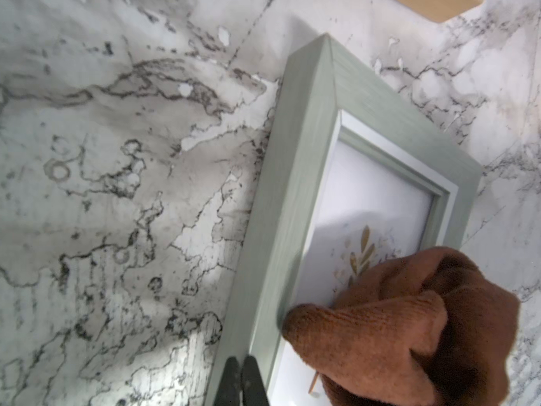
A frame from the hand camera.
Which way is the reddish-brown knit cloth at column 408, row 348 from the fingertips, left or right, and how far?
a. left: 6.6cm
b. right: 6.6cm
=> b. right: 6.6cm
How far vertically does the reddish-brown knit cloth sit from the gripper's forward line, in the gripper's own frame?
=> up: 0.4cm
